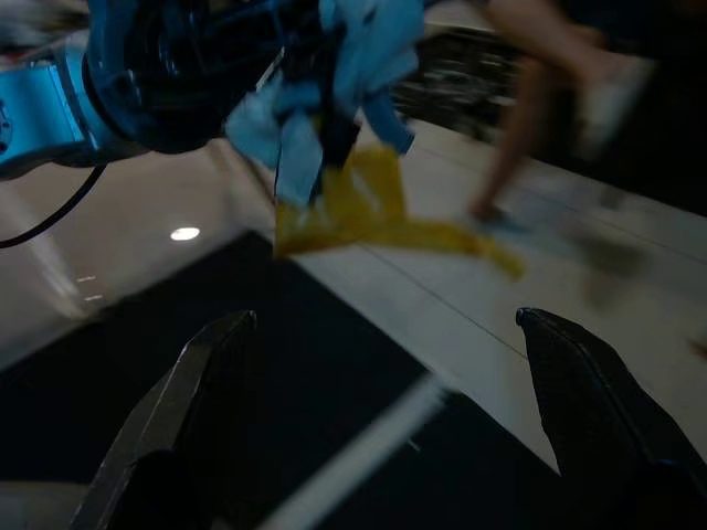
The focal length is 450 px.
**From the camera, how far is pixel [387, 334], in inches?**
Approximately 34.9 in.

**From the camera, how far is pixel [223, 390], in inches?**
Approximately 3.3 in.

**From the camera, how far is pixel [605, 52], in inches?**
Approximately 33.6 in.

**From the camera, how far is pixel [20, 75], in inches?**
Approximately 8.0 in.

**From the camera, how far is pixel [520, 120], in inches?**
Approximately 36.8 in.

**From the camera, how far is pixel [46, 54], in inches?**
Approximately 8.1 in.

